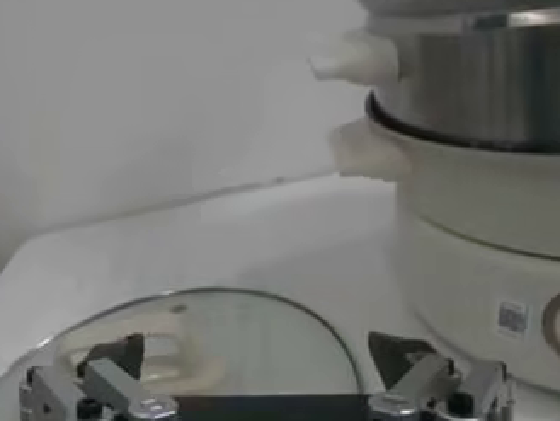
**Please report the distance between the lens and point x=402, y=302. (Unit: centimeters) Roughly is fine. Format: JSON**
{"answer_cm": 43}

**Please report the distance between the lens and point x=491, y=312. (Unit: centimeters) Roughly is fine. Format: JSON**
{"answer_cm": 32}

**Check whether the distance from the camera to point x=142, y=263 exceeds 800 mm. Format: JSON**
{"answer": false}

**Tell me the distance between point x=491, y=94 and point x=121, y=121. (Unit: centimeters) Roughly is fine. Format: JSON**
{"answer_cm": 48}

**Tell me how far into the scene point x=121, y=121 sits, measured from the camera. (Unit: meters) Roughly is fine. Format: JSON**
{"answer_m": 0.65}

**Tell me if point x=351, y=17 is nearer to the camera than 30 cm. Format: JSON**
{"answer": false}

